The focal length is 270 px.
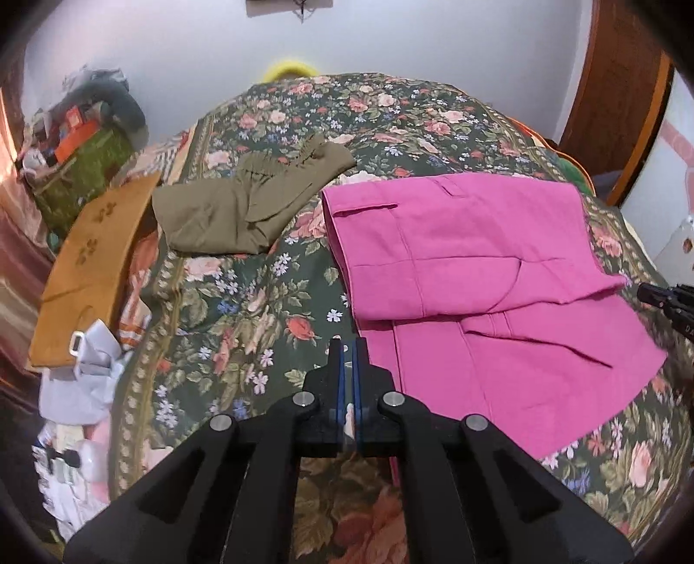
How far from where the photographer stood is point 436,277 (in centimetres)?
16.1

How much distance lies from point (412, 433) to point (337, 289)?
0.493 feet

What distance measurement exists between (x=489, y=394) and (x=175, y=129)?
5.618 ft

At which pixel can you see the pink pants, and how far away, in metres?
(477, 269), 0.164 metres

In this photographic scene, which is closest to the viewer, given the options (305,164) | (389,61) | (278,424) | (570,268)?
(278,424)

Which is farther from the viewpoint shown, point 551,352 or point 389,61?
point 389,61

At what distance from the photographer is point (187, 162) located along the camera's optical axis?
1.497ft

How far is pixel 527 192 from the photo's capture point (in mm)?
222

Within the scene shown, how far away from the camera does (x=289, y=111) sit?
52.3 centimetres

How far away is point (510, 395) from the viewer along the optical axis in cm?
11.7

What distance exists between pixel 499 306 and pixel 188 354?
11.37 inches

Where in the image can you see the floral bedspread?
(243, 304)

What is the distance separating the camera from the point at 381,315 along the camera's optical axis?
0.155 m

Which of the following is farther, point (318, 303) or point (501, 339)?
point (318, 303)

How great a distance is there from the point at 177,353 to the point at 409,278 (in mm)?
249

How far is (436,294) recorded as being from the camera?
155 mm

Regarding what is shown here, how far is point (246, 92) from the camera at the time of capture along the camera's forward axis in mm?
563

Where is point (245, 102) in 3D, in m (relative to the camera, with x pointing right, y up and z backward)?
(-0.258, 0.444, -0.526)

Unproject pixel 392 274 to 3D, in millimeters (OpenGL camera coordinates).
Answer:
(28, 3, -165)
